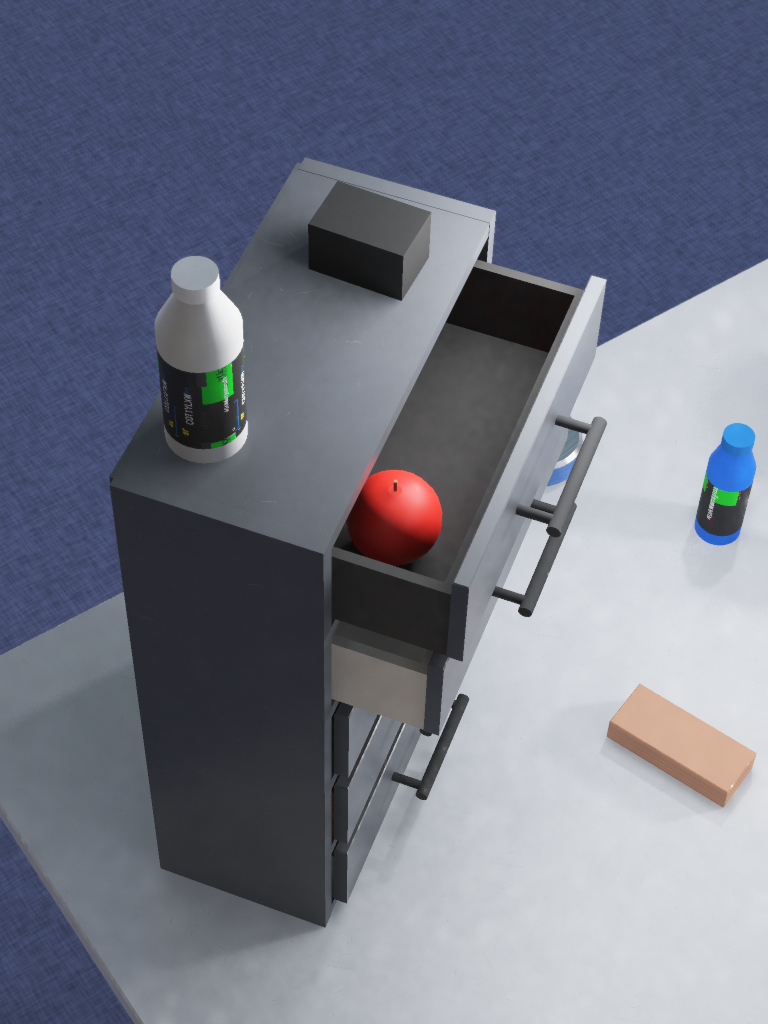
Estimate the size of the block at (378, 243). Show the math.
Real size ≈ 9.1 cm
Edges: (310, 221), (426, 259)
Size in pixels = √((426 − 310)² + (259 − 221)²) = 122 px
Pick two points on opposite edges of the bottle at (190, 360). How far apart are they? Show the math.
Real size ≈ 5.5 cm
Edges: (158, 362), (243, 357)
Size in pixels = √((243 − 158)² + (362 − 357)²) = 85 px
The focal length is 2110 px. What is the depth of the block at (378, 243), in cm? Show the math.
Distance = focal length × real size ÷ size in pixels = 2110 × 9.1 ÷ 122 = 157.4 cm
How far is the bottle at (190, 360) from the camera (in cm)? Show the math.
Distance = focal length × real size ÷ size in pixels = 2110 × 5.5 ÷ 85 = 136.5 cm
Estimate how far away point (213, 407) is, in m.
1.383
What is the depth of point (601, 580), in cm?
203.5
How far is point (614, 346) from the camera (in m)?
2.222
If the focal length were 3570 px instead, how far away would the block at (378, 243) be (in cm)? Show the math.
Distance = focal length × real size ÷ size in pixels = 3570 × 9.1 ÷ 122 = 266.3 cm
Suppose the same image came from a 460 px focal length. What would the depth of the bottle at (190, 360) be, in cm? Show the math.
Distance = focal length × real size ÷ size in pixels = 460 × 5.5 ÷ 85 = 29.8 cm
